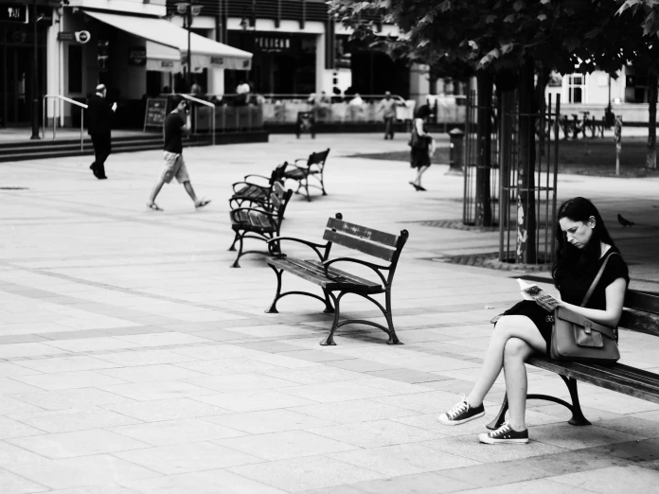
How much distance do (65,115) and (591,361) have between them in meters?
35.4

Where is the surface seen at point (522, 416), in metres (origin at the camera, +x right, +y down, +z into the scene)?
(1.06, 0.93, 6.78)

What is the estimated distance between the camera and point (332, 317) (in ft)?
35.5

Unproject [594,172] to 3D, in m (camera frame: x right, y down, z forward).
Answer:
(6.72, -1.89, 31.29)

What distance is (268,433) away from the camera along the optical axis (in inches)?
271

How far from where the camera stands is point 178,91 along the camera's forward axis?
45734 millimetres

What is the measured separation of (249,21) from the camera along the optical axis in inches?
2109

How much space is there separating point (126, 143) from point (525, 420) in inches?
1152

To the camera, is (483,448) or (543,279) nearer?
(483,448)

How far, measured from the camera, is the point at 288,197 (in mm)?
13989

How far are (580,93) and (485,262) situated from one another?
62.8 metres

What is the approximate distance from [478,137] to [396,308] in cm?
784

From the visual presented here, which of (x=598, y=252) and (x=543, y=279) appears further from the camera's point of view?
(x=543, y=279)

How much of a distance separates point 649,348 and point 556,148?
4.66 m

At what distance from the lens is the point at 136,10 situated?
43462 mm

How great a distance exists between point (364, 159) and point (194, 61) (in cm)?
950

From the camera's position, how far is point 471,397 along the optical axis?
696 cm

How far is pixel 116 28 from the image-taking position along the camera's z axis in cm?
4294

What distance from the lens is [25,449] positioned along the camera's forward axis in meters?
6.48

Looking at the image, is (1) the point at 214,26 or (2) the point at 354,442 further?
(1) the point at 214,26

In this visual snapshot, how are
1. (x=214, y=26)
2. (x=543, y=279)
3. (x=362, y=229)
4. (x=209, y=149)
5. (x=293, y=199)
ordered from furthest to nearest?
(x=214, y=26) → (x=209, y=149) → (x=293, y=199) → (x=543, y=279) → (x=362, y=229)

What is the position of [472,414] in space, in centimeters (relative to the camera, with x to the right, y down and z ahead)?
(81, 95, 697)

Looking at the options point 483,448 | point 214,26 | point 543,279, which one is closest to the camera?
point 483,448
